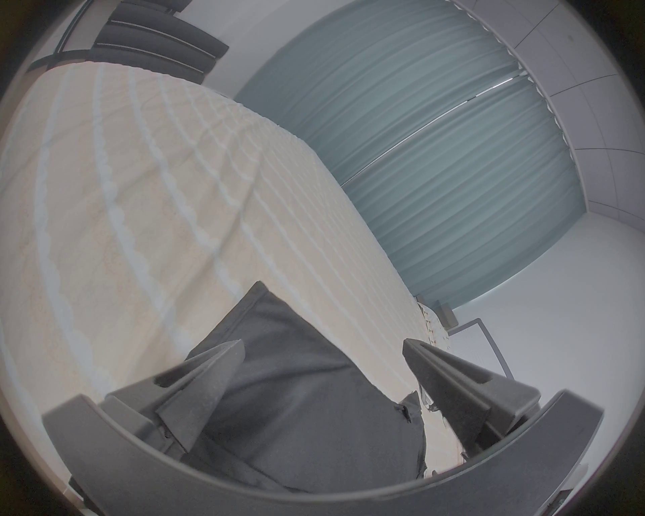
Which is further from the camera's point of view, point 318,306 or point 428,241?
point 428,241

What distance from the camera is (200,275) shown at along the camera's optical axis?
0.152 m

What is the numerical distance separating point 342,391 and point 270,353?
0.128m

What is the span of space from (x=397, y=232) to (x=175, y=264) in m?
1.617

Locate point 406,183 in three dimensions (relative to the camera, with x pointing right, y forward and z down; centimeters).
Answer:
(73.0, 133.3, -63.5)

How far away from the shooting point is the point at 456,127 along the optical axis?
1006 mm

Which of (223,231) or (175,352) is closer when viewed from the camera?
(175,352)

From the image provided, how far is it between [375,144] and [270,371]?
1.647 metres

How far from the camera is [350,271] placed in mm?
477

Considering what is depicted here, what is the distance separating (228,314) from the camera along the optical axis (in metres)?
0.158

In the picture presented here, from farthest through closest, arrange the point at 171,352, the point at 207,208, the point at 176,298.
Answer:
the point at 207,208 > the point at 176,298 > the point at 171,352

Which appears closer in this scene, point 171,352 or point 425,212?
point 171,352

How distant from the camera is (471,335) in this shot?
1192 mm

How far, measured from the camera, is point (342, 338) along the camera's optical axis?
0.289m

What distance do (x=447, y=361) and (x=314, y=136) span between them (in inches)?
70.13

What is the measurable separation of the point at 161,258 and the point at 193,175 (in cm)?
14.0

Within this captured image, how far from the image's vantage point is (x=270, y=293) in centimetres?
21.0

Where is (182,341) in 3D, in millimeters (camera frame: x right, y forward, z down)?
(-115, 111, 68)

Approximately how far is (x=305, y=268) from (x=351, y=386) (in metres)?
0.209

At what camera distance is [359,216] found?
115.7 cm

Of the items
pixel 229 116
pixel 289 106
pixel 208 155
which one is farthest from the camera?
pixel 289 106

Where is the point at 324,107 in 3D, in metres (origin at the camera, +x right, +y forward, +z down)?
(0.025, 1.277, -1.371)

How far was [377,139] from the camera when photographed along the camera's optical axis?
1264 mm
